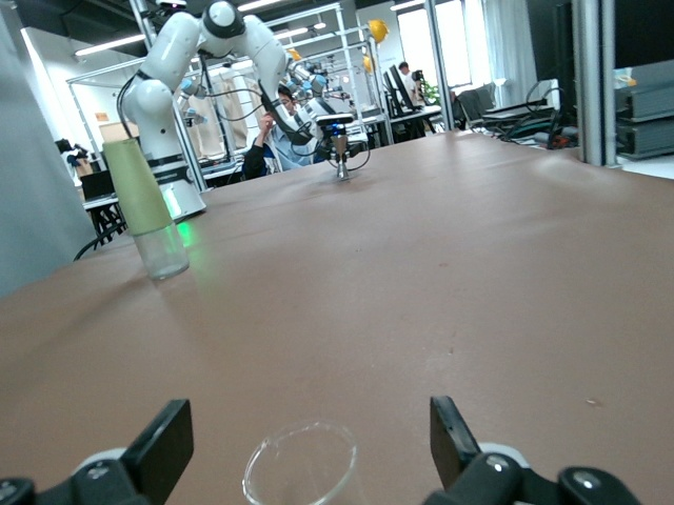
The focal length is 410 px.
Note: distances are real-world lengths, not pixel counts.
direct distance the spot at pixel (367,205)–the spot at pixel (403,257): 33.7 centimeters
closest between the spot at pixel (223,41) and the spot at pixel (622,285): The spot at pixel (622,285)
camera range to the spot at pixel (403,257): 53.3 centimeters
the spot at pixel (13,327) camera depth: 64.6 centimeters
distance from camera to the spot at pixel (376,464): 23.8 centimeters
